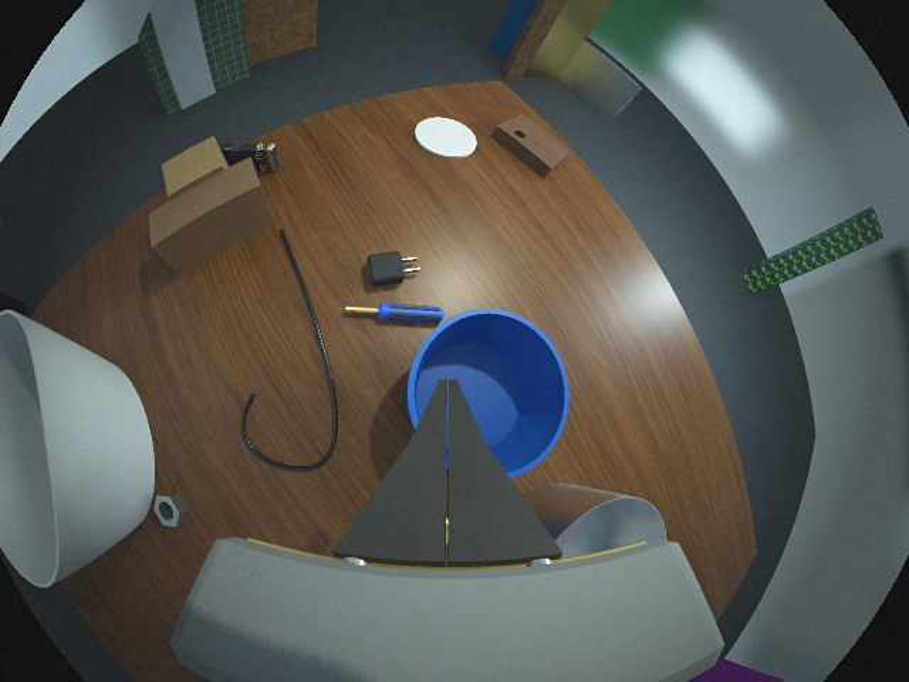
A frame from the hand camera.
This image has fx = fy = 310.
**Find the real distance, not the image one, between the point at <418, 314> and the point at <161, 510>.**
about 34.6 centimeters

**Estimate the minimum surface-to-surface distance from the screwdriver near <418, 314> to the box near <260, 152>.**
about 21.1 centimeters

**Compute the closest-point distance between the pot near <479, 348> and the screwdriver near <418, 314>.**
about 2.0 centimeters

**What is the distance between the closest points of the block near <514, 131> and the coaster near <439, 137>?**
about 3.2 centimeters

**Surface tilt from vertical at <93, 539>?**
about 4°

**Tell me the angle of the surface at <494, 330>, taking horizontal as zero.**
about 80°

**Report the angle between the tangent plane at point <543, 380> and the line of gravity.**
about 9°

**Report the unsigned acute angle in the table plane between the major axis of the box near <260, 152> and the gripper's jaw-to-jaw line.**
about 5°

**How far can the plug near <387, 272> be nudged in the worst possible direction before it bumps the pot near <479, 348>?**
about 7.1 centimeters

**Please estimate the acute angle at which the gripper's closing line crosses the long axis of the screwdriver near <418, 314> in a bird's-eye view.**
about 1°

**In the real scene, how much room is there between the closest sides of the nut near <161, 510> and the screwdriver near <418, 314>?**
about 26.9 centimeters

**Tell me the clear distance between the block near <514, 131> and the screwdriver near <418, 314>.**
about 27.9 centimeters

